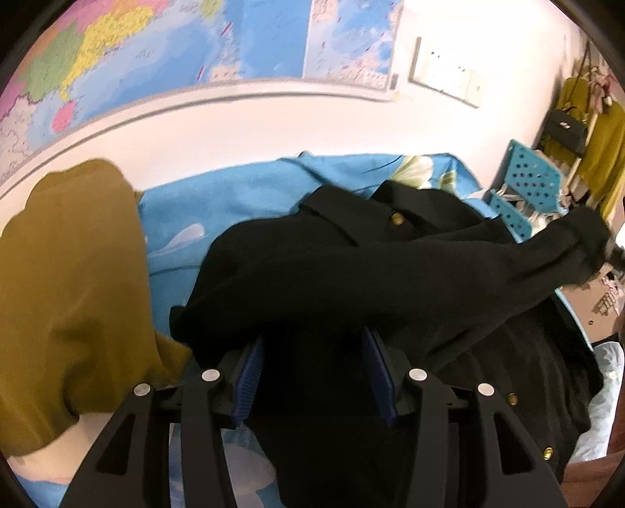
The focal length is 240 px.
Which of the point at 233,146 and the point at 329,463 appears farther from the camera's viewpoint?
the point at 233,146

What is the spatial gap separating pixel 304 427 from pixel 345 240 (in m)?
0.177

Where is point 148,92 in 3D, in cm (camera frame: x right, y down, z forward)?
(-16.4, -17.4, 14.9)

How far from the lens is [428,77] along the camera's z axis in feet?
0.890

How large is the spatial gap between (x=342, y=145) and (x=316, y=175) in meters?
0.068

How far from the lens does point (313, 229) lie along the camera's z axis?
242 millimetres

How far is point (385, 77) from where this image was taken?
0.256 m

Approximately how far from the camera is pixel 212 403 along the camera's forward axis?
6.3 cm

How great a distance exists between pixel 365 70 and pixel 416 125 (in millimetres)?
159

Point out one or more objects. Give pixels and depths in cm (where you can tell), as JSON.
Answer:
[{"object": "map", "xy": [194, 47]}, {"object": "mustard-yellow garment", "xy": [66, 281]}, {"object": "blue perforated basket", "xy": [523, 186]}, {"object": "blue bedsheet", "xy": [241, 195], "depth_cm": 27.9}]

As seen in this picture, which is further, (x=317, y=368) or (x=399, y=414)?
(x=317, y=368)

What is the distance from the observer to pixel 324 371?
116 mm

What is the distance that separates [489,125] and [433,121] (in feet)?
0.869

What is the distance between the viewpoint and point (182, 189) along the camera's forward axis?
24.6cm

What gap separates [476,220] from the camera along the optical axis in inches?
11.80

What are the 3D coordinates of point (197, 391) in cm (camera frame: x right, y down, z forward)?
(-3.8, 4.0, 6.4)

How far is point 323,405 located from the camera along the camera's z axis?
11.4 centimetres

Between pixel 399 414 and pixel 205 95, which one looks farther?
pixel 205 95
